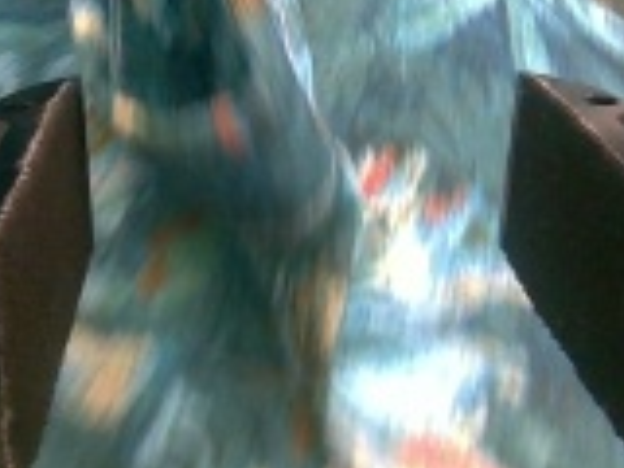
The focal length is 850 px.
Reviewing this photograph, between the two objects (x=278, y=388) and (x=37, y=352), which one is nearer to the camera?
(x=37, y=352)

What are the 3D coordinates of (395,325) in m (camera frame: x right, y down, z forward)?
(0.013, 0.015, 0.144)

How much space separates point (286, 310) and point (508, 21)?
8.6 cm

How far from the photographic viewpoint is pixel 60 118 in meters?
0.093

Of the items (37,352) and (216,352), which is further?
(216,352)

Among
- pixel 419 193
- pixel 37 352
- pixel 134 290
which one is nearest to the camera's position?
pixel 37 352

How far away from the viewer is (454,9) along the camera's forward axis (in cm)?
17.7

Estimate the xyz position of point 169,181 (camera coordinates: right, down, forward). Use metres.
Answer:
(-0.024, -0.009, 0.138)

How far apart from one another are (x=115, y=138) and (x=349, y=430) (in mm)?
59

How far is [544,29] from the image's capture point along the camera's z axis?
7.29 inches

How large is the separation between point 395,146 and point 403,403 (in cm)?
4.7

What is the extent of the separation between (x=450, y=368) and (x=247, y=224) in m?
0.040

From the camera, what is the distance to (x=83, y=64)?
0.459 ft

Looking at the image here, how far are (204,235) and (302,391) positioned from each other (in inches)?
1.13

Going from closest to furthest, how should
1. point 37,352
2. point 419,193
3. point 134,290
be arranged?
point 37,352 < point 134,290 < point 419,193

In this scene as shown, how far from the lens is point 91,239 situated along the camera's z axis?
5.02 inches

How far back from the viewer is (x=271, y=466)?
12.6cm

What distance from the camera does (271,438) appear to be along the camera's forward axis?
128 mm

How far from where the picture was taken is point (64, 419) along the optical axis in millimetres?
118

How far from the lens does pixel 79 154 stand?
0.105 m

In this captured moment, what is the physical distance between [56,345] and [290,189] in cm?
5.8

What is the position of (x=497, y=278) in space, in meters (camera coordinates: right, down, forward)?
(0.032, 0.007, 0.155)
